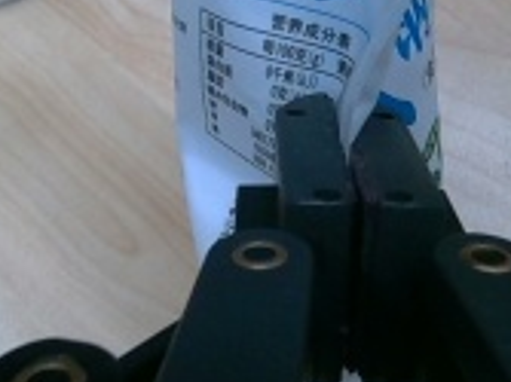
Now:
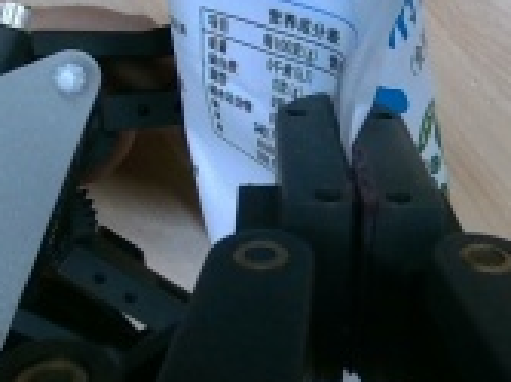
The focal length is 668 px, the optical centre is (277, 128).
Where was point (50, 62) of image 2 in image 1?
moved
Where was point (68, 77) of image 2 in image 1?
moved
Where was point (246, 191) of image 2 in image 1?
on the gripper
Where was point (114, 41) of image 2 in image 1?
moved
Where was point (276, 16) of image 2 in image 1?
moved
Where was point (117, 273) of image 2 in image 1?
moved
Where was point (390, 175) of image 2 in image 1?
on the gripper
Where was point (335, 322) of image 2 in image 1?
on the gripper
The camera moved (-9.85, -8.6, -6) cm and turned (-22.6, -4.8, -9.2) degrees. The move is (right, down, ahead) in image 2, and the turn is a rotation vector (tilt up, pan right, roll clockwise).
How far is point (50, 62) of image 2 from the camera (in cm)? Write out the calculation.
Match in image 1: it moved, so can't triangulate
Estimated depth ≈ 13.7 cm
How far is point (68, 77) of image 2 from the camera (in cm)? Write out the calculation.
Match in image 1: it moved, so can't triangulate
Estimated depth ≈ 13.9 cm
